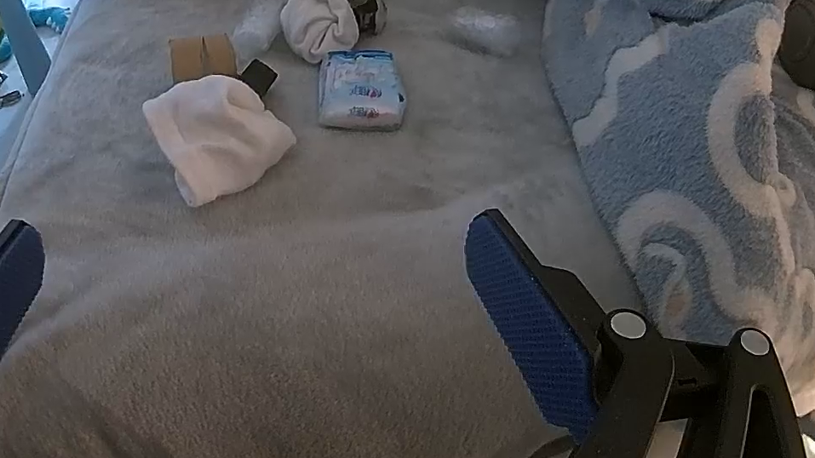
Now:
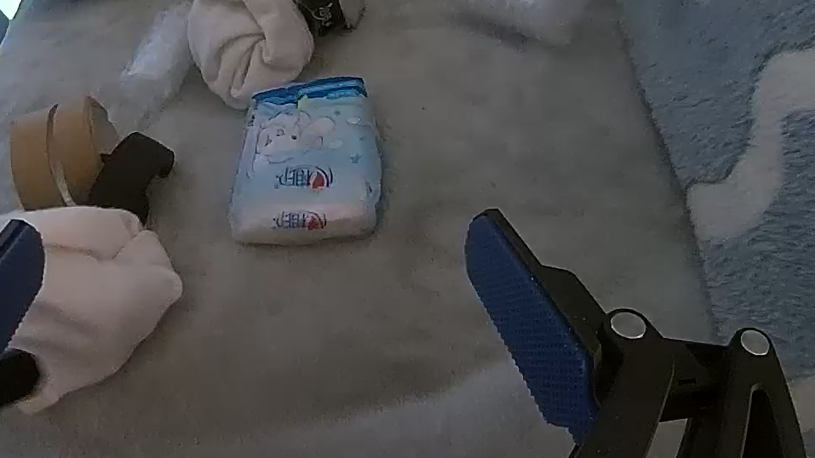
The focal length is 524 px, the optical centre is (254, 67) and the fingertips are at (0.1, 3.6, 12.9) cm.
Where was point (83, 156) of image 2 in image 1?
[228, 66]
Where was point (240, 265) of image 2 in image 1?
[323, 138]
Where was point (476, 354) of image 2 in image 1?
[457, 191]
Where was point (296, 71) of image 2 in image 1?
[351, 45]
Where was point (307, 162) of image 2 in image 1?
[366, 85]
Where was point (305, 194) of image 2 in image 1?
[367, 99]
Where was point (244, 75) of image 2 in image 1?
[321, 42]
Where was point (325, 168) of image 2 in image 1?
[377, 88]
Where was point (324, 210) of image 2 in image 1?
[377, 107]
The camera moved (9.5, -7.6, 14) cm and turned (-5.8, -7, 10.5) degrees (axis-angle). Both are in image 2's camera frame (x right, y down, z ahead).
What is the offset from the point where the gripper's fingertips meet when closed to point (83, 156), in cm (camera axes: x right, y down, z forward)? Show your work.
Match in image 1: (228, 66)
Lens distortion: small
With the camera's turn undone = (228, 66) rotated by (5.8, 7, -10.5) degrees = (287, 12)
Disparity in x = 287 - 83 = 204 px
Pixels from centre = 287 - 254 = 33 px
Depth = (focal length * move right - pixels from centre * move ahead) / disparity = (524 * 9.5 - 33 * 14) / 204 = (4978 - 462) / 204 = 4516 / 204 = 22.1 cm
Right of the camera ~ -7.6 cm
Down from the camera ~ 3.9 cm
From the fingertips = (right, down, depth) - fingertips = (-7.6, 3.9, 22.1) - (0.1, 3.6, 12.9) = (-7.7, 0.3, 9.2) cm
Between the fingers? no
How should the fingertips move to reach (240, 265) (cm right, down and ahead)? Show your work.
Match in image 1: (323, 138)
Lens distortion: small
With the camera's turn undone = (323, 138) rotated by (5.8, 7, -10.5) degrees = (396, 66)
Disparity in y = 66 - 265 = -199 px
Pixels from centre = 66 - 67 = -1 px
Depth = (focal length * move down - pixels from centre * move ahead) / disparity = (524 * (-7.6) - (-1) * 14) / (-199) = (-3982.4 - (-14)) / (-199) = -3968.4 / (-199) = 19.9 cm
Right of the camera ~ -0.6 cm
Down from the camera ~ 7.9 cm
From the fingertips = (right, down, depth) - fingertips = (-0.6, 7.9, 19.9) - (0.1, 3.6, 12.9) = (-0.7, 4.3, 7.0) cm
Between the fingers? no
